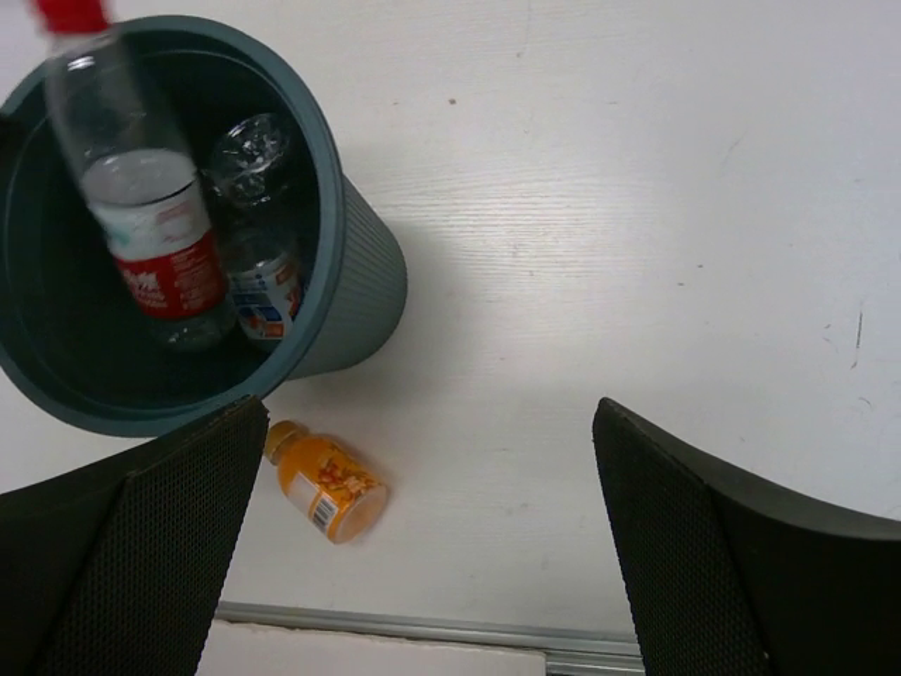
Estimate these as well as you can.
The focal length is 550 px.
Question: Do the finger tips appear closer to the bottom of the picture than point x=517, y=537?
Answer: No.

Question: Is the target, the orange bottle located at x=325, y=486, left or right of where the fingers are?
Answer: It's left for the orange bottle located at x=325, y=486.

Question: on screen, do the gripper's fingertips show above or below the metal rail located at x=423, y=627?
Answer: The gripper's fingertips appear above the metal rail located at x=423, y=627 in the image.

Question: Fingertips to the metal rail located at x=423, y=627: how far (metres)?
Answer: My estimate: 0.429m.

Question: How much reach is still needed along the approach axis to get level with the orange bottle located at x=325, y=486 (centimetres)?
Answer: Still 11.5cm.

